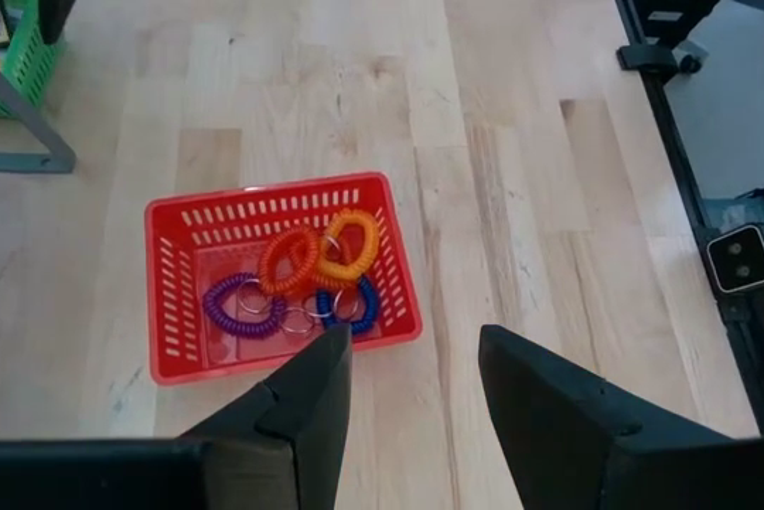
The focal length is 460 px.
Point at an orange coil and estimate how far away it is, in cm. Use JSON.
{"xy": [302, 234], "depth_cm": 32.2}
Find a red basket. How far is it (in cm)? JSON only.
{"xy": [210, 228], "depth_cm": 31.2}
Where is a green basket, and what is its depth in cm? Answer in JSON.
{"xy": [30, 58], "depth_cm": 32.9}
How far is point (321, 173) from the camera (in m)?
0.366
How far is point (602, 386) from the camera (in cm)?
7.3
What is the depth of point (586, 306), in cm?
34.9
